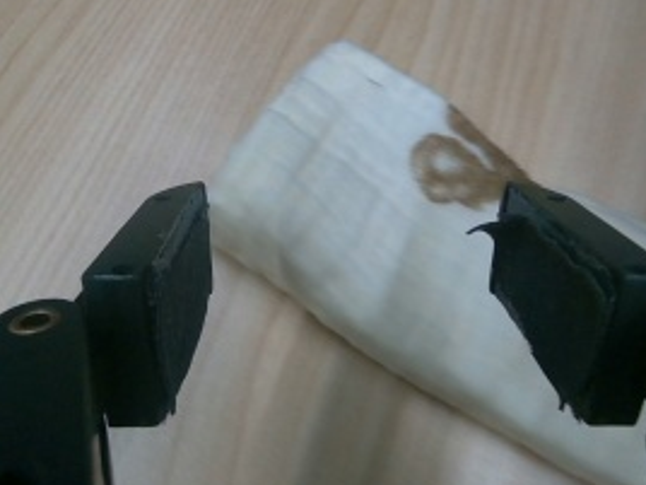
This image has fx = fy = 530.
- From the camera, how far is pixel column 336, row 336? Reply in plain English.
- In this image, the depth of pixel column 336, row 336 is roughly 14.2 cm.
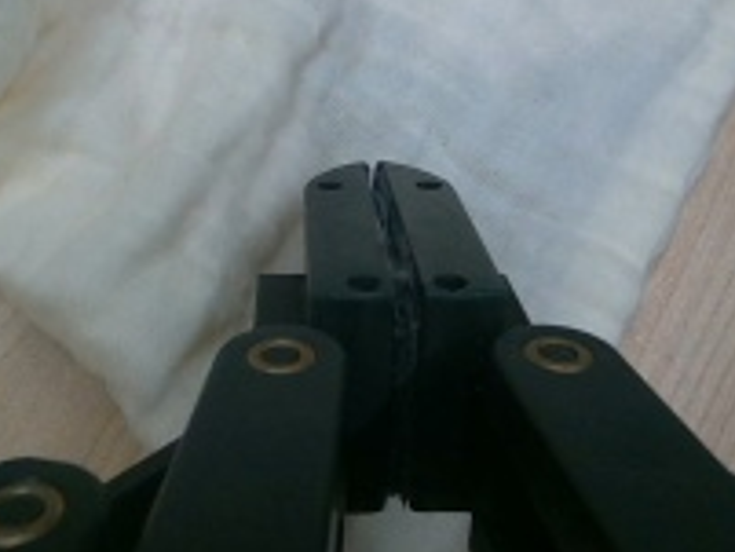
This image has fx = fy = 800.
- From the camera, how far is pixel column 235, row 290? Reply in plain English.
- In this image, the depth of pixel column 235, row 290 is roughly 9.6 cm.
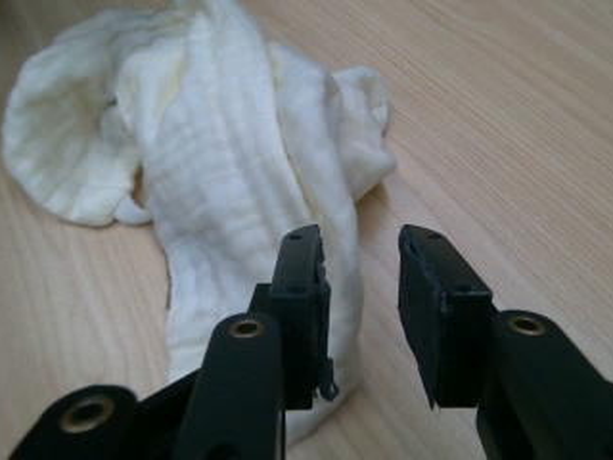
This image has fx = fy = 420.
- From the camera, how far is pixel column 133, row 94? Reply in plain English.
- In this image, the depth of pixel column 133, row 94 is roughly 15.5 cm.
